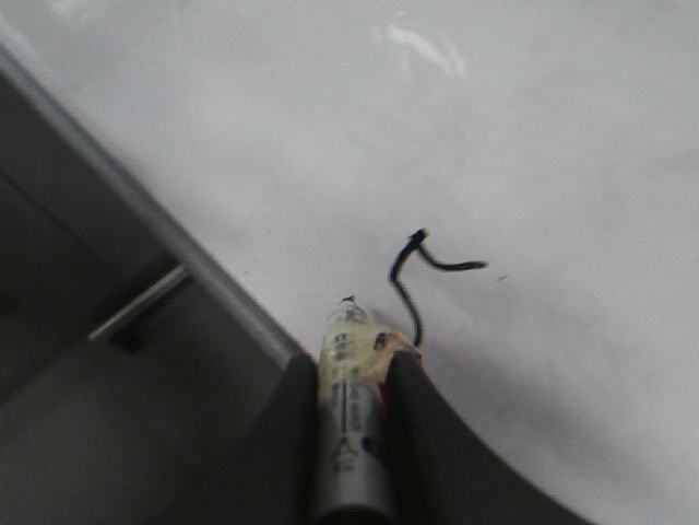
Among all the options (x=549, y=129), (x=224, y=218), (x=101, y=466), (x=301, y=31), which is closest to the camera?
(x=549, y=129)

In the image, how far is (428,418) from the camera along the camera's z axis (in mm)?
85

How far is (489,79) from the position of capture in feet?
0.624

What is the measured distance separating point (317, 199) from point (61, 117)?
0.254 m

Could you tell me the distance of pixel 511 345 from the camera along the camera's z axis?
203 mm

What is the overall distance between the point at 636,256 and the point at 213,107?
215mm

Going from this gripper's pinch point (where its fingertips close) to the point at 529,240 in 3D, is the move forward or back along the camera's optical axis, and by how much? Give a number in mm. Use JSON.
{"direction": "forward", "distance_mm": 74}

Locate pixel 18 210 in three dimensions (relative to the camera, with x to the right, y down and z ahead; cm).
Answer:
(-57.0, -6.8, 91.7)

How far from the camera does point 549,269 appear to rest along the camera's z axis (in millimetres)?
188

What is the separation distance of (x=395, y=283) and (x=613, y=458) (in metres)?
0.102

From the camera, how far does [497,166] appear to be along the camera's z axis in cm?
19.4

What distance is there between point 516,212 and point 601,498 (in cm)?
10.6

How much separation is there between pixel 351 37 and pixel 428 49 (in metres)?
0.038

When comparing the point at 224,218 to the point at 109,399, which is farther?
the point at 109,399

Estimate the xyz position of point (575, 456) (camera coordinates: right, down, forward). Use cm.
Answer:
(8.0, 7.4, 19.5)

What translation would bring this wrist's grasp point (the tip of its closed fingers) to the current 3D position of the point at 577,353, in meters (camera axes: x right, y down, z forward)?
(0.077, 0.004, 0.071)

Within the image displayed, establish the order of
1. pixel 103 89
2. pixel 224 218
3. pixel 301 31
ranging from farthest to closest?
pixel 103 89
pixel 224 218
pixel 301 31

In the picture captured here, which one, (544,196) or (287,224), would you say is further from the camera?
(287,224)

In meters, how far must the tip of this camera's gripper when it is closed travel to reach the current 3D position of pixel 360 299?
0.128

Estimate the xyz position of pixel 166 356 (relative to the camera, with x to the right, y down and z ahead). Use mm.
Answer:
(-440, 247, 1264)

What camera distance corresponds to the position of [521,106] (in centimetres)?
18.5

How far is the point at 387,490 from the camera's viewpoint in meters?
0.080

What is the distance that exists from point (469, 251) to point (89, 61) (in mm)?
299

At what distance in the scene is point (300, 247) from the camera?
0.863 ft

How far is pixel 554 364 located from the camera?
194mm

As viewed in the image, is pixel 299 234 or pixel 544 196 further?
pixel 299 234

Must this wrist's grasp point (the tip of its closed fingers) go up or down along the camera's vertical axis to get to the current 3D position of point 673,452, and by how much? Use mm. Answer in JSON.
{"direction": "down", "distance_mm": 33}
